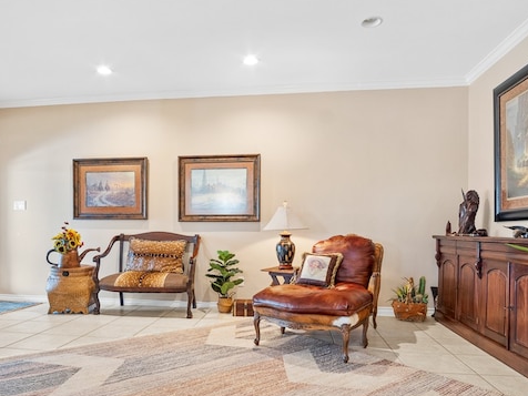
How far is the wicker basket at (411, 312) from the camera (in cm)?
402.7
